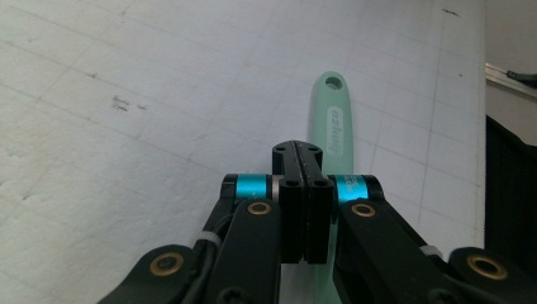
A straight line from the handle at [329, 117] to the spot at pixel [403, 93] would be 4.7 centimeters long.
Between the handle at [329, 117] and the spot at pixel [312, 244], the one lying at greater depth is the handle at [329, 117].
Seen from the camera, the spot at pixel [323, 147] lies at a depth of 10.6 centimeters.
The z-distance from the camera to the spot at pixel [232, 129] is 12.1 centimeters.
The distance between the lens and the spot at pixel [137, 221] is 10.0 centimeters.
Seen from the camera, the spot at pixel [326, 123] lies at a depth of 12.3 centimeters.
